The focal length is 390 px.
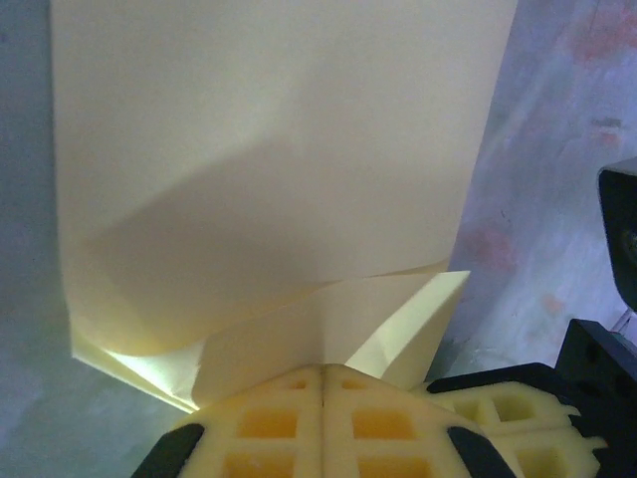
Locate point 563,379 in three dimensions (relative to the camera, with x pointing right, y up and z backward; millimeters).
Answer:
(72, -42, -114)

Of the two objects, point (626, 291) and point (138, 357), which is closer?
point (138, 357)

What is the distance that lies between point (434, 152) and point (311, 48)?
0.047 m

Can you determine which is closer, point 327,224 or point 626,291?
point 327,224

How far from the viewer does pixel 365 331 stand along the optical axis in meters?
0.101

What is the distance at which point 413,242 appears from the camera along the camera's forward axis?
4.17 inches

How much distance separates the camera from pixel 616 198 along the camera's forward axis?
0.325 ft

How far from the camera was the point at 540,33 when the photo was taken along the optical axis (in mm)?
123

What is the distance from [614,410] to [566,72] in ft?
0.387

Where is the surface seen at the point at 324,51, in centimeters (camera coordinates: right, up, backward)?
(0.1, 3.3, -6.9)

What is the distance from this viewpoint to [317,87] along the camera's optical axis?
0.070 metres

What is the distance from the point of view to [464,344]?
154mm

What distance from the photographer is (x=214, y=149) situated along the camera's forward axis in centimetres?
6.0

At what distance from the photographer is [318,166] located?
7.6cm

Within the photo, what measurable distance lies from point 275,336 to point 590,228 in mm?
244

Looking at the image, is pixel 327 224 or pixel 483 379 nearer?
pixel 327 224

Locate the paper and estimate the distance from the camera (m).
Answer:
(259, 149), 0.066 m

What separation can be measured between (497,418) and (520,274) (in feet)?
0.291
